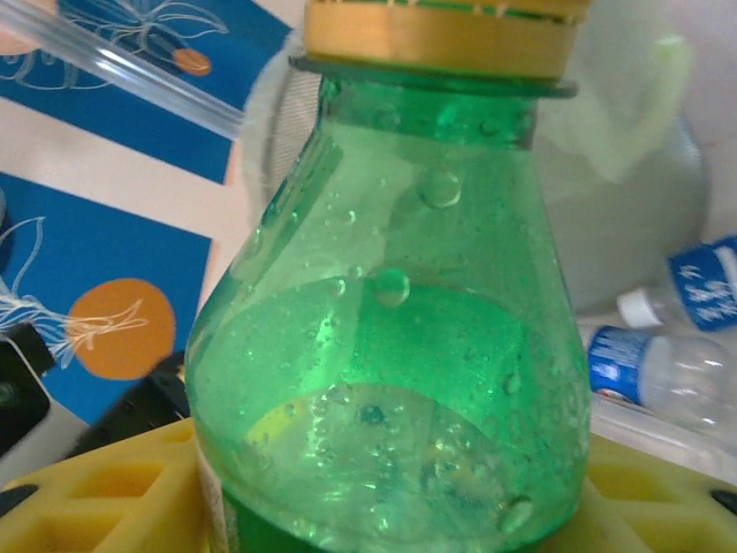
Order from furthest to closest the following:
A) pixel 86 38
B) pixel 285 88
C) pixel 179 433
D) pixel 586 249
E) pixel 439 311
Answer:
pixel 86 38
pixel 285 88
pixel 586 249
pixel 179 433
pixel 439 311

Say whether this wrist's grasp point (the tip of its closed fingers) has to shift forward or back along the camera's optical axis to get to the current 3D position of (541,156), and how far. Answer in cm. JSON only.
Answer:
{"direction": "forward", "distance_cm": 10.2}

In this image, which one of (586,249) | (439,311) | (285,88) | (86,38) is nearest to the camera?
(439,311)

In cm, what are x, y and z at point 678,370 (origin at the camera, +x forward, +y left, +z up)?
(30.6, -21.4, -6.4)

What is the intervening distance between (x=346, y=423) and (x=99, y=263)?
76.8 cm

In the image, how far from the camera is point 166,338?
0.755 meters

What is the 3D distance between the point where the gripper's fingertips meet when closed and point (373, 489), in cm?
4.1

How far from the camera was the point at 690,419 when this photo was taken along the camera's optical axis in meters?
0.305

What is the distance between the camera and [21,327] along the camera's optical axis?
0.580 ft

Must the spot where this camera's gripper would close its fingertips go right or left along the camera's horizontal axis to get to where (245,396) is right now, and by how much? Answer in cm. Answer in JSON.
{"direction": "left", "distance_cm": 1.7}

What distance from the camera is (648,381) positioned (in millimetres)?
317

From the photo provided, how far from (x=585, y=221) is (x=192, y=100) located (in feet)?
2.520

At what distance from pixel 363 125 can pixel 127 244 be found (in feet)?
2.546

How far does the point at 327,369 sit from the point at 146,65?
87.1 cm

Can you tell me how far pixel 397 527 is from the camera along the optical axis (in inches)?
2.07

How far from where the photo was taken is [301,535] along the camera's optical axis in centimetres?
5.3

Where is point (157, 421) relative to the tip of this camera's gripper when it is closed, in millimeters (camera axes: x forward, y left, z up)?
(125, 103, -37)

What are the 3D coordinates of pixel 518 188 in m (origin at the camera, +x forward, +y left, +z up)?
(0.064, -0.021, 0.012)

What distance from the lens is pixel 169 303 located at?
76.6cm

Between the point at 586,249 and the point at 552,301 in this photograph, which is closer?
the point at 552,301

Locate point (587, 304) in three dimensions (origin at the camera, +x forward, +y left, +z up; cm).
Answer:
(37.1, -18.3, -2.3)

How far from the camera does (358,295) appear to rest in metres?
0.059

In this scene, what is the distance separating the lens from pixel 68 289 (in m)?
0.669

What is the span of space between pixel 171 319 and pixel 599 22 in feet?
2.445

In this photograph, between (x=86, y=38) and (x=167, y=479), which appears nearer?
(x=167, y=479)

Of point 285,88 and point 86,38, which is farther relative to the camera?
point 86,38

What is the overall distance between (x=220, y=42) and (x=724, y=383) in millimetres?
752
